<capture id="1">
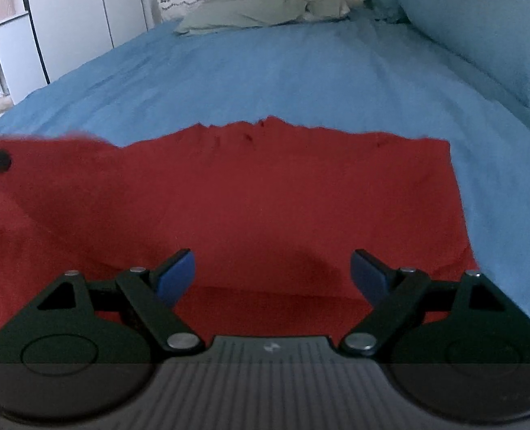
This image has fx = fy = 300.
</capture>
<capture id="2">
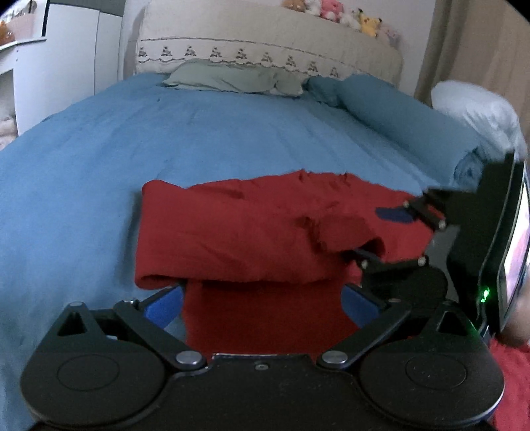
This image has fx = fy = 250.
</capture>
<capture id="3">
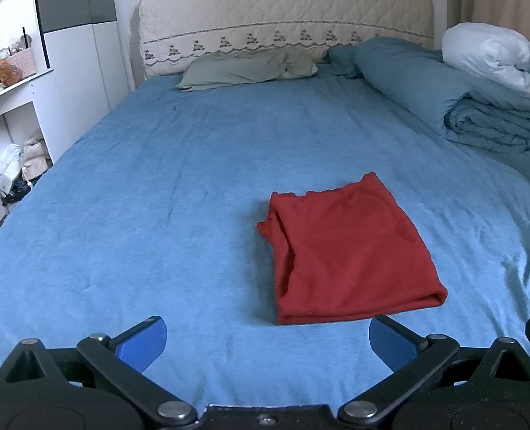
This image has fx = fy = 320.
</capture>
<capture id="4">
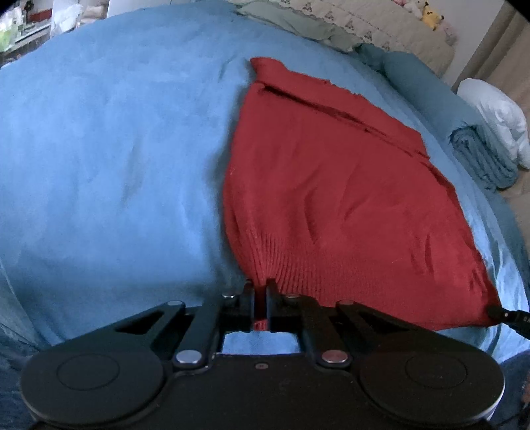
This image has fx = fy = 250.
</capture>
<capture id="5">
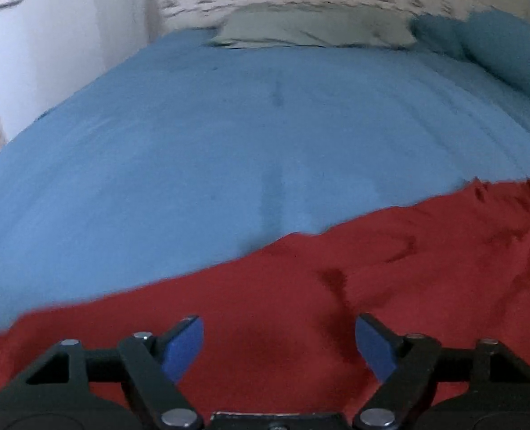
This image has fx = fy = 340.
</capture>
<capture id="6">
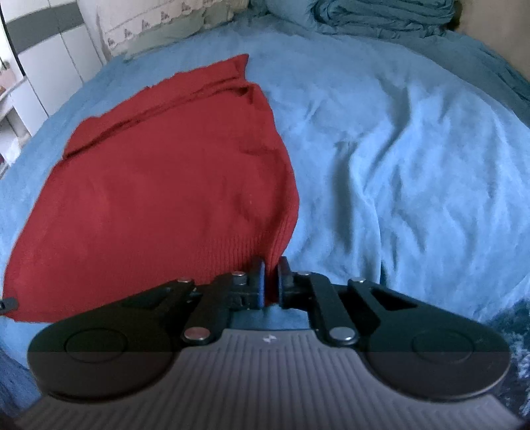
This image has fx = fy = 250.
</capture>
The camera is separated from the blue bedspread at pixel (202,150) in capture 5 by 15.0 inches.
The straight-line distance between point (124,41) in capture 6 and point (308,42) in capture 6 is 58.2 inches.
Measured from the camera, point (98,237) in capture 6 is 7.8 inches away.
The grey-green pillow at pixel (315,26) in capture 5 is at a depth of 37.0 inches.
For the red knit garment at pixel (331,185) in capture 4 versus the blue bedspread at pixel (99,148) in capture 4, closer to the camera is the blue bedspread.
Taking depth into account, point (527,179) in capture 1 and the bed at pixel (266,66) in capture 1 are 19.0 inches apart.
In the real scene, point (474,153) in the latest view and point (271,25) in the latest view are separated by 35.4 inches, point to point.
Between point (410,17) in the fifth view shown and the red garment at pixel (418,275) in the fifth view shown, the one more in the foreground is the red garment at pixel (418,275) in the fifth view shown.
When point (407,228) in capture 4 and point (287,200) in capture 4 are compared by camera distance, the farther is point (407,228) in capture 4.
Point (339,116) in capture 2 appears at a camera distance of 35.7 inches.
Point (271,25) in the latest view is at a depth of 29.8 inches.
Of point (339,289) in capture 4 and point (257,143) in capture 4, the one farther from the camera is point (257,143) in capture 4.
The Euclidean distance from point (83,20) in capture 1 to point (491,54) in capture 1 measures 59.7 inches.
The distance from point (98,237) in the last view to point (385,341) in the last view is 9.7 inches.
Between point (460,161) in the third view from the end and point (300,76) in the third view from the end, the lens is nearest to point (300,76) in the third view from the end.
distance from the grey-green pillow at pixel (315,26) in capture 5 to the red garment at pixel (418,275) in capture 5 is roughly 38.2 inches
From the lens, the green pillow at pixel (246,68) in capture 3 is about 54.0 inches away.
